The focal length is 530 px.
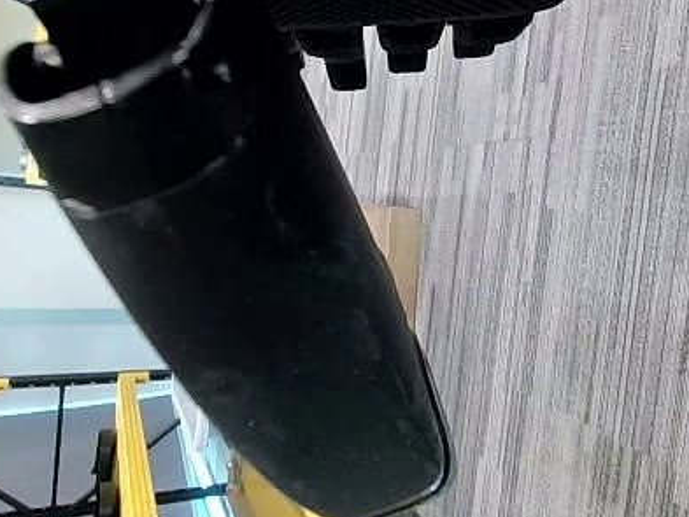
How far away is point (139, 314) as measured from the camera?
0.219 ft

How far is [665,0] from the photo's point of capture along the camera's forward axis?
28.44 inches

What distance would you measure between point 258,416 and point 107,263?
28mm

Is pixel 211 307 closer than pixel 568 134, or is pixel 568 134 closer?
pixel 211 307

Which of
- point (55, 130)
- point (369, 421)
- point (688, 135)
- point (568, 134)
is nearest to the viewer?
point (55, 130)

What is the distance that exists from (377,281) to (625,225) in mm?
818

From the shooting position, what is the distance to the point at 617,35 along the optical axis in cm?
79.8

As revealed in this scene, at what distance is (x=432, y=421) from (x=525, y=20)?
0.219 feet

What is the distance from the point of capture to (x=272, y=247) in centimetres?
6.2

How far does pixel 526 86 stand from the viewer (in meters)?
0.990

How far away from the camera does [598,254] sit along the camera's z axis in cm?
82.1

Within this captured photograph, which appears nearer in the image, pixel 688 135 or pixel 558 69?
pixel 688 135

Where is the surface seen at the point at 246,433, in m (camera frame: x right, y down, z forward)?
(-0.014, 0.024, 0.076)

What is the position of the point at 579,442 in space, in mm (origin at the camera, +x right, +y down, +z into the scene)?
(365, 284, 851)

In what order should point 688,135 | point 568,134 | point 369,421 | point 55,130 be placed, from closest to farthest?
point 55,130, point 369,421, point 688,135, point 568,134

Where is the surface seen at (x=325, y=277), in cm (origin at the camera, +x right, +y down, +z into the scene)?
(-0.3, 0.2, 6.6)

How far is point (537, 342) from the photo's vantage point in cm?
93.7

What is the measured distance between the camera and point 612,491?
2.600ft

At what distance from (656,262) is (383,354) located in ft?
2.580

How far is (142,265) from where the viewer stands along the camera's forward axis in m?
0.061

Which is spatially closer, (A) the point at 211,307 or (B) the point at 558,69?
(A) the point at 211,307

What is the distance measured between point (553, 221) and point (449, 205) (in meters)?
0.326

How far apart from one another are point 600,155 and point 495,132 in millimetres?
285
